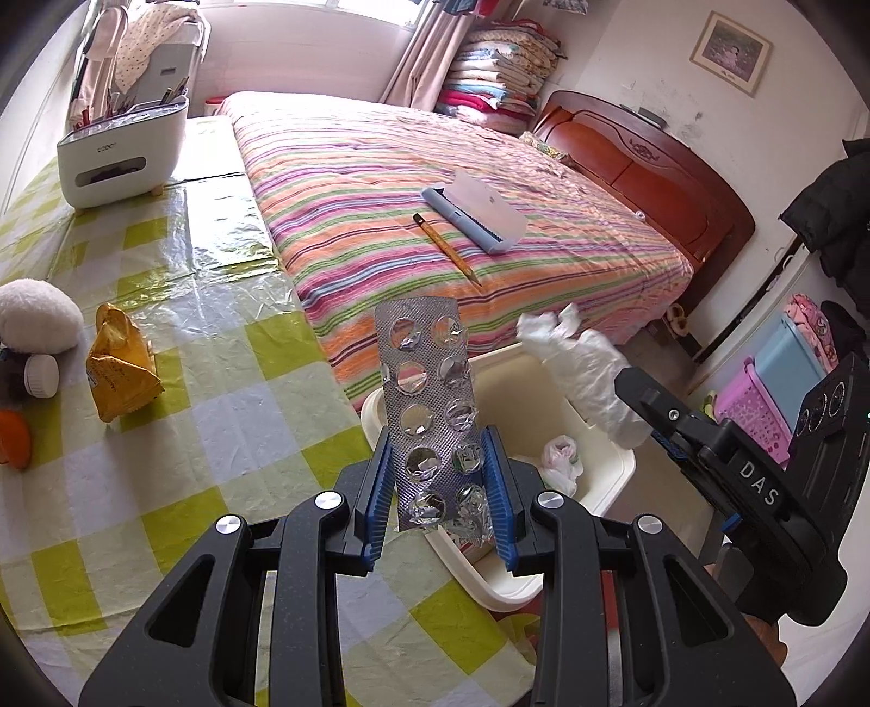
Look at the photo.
Set the gripper width for the empty pill blister: how wide is it? A rough figure will do. Approximately 30 mm.
Compute the depth of the empty pill blister in camera coordinates. A rough figure will do. Approximately 112 mm.
